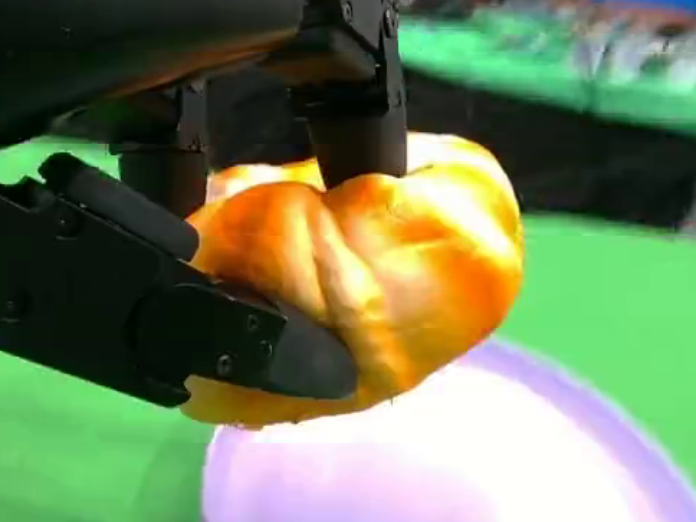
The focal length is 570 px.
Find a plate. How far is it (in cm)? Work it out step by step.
Location: (495, 463)
Endpoints: (213, 437), (646, 437)
Apparent size = 646 - 213 = 433 px
Real size ≈ 20.3 cm
Depth = focal length × real size / apparent size = 570 × 20.3 / 433 = 26.7 cm
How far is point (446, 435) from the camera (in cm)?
27.4
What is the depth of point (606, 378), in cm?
32.8
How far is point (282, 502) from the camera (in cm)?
23.0
